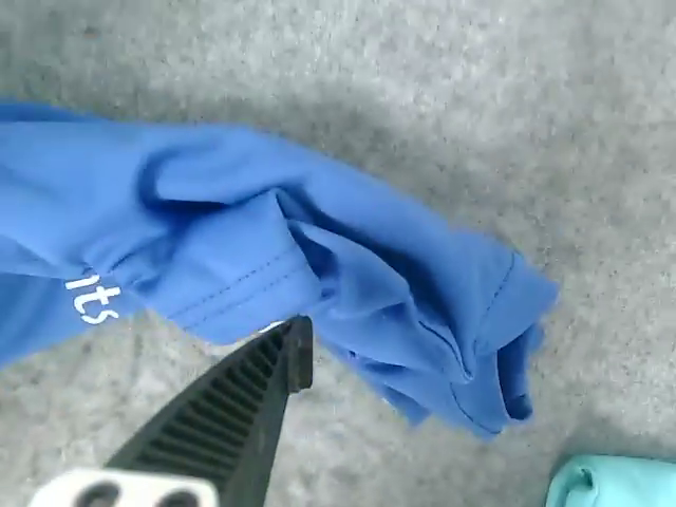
Q: Looking at this photo, what's the depth of point (16, 326)? Measure in cm. Just the number.
A: 18.9
Q: the depth at point (111, 331)? Measure in cm. Just the number.
A: 21.3
Q: Camera-to-point (614, 142) range? Measure in cm. Just the number.
A: 21.9
Q: Along the viewing direction, how far away is point (521, 131)? Measure in cm. Just the number.
A: 21.4
Q: What's the depth of point (130, 17) in this frame? Measure in cm. Just the number.
A: 19.2
